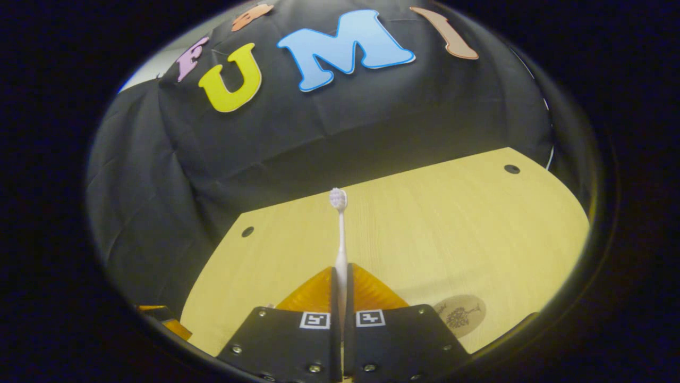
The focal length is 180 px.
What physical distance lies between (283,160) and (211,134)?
0.38 metres

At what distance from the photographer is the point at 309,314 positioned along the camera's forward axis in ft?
0.24

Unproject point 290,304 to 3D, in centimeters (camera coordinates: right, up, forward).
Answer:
(-2.7, -6.5, 8.6)

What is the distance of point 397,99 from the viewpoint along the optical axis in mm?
352

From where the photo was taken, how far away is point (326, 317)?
2.75 inches

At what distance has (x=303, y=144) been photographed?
1.636 feet

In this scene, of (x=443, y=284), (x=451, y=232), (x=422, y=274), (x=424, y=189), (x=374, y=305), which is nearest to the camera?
(x=374, y=305)

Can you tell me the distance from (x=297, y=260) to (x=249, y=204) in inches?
20.89

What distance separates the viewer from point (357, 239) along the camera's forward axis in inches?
12.84

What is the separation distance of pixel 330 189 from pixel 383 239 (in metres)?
0.34

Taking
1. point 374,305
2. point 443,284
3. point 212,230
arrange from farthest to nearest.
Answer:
1. point 212,230
2. point 443,284
3. point 374,305

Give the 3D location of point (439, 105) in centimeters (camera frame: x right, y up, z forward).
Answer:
(28.0, 31.2, 33.0)

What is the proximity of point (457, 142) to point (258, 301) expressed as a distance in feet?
2.25

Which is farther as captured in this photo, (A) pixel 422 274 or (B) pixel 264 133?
(B) pixel 264 133

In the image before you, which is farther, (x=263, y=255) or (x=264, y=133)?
(x=264, y=133)

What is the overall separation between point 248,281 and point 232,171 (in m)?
0.51

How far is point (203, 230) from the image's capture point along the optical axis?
751mm

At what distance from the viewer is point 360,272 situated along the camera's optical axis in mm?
127

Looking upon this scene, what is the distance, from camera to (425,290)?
0.19 meters

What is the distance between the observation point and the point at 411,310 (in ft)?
0.23

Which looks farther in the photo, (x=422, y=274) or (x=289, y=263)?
(x=289, y=263)

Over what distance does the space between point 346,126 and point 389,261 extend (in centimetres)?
40.0

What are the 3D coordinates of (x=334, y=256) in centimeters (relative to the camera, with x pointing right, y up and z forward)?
(0.0, -9.9, 30.6)
